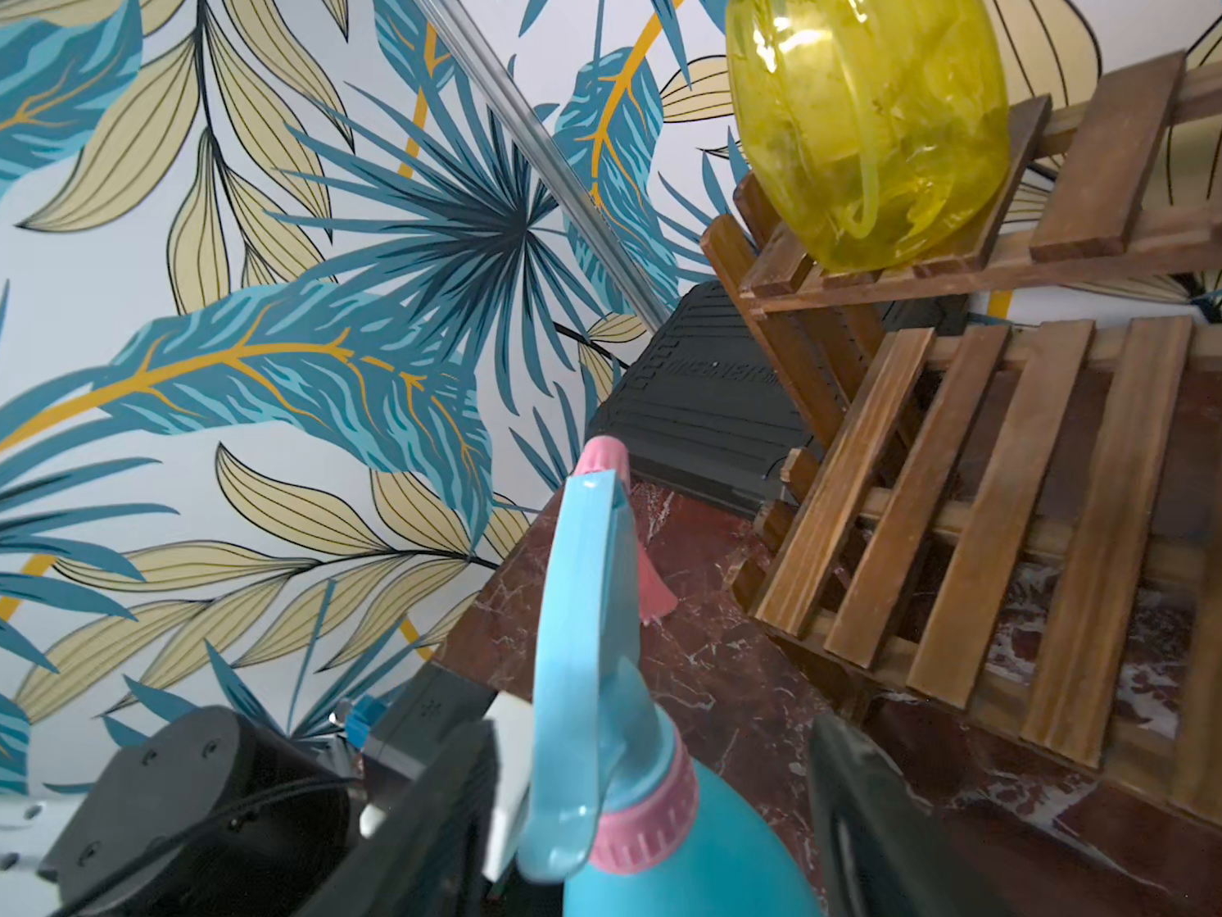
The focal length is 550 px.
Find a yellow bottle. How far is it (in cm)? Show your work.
Pixel: (868, 85)
Edge pixels: (735, 114), (1006, 106)
Apparent size = √((1006 − 735)² + (114 − 106)²) = 271 px
Physical size ≈ 9.4 cm
Depth = focal length × physical size ÷ apparent size = 550 × 9.4 ÷ 271 = 19.1 cm
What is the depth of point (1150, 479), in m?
0.232
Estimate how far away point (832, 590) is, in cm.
30.4
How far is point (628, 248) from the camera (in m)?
0.853
